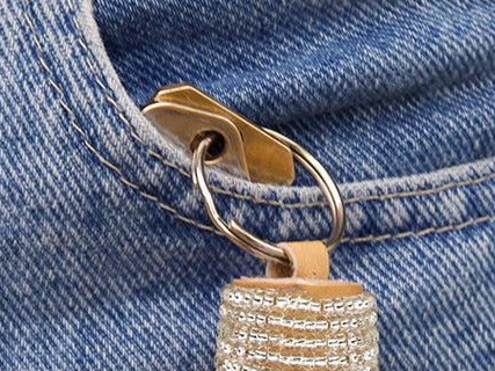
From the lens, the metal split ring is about 0.410 m away.
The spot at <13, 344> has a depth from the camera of 0.419 m.
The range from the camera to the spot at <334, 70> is 0.417 m.
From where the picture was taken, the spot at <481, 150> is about 0.431 m away.
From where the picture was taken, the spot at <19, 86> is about 0.403 m away.
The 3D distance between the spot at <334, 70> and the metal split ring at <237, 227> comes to 0.032 m.
